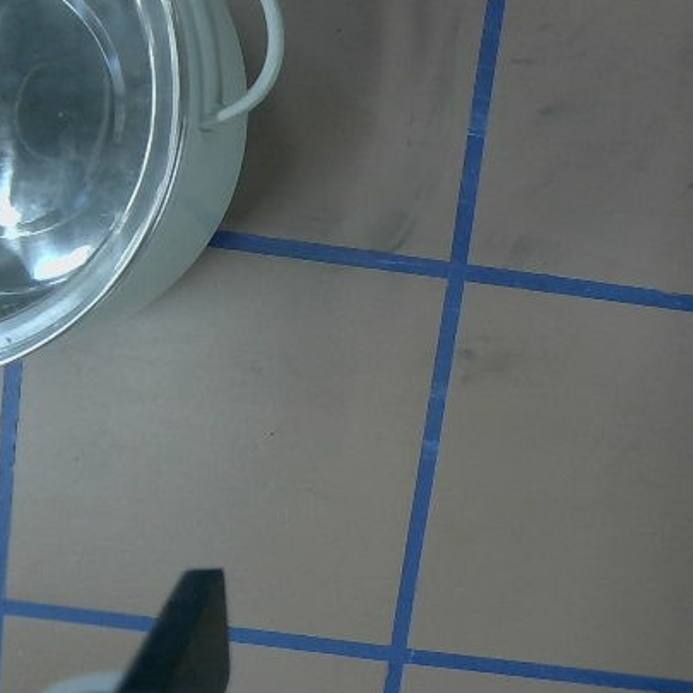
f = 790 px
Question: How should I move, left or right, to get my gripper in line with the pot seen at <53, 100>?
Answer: Confirmed: left.

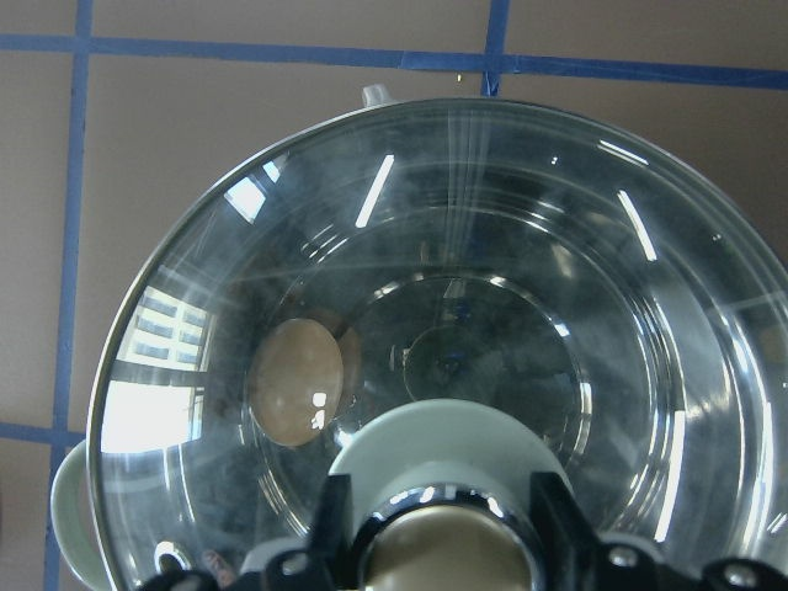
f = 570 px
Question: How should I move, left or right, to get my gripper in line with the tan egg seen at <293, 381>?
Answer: Confirmed: left.

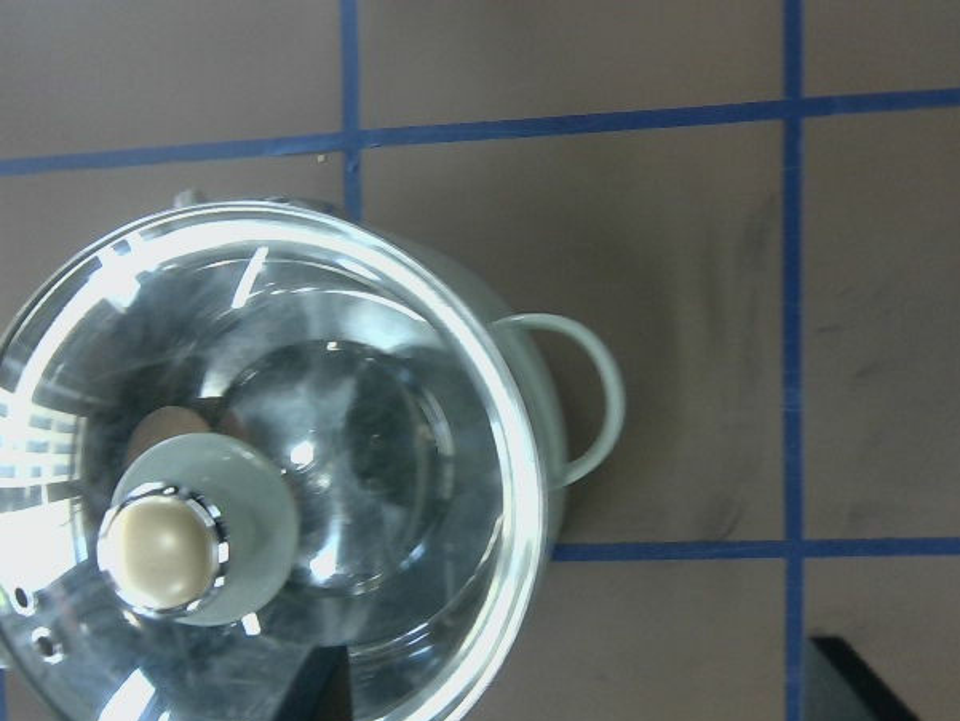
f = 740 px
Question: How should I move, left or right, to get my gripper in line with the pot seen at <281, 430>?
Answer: Confirmed: left.

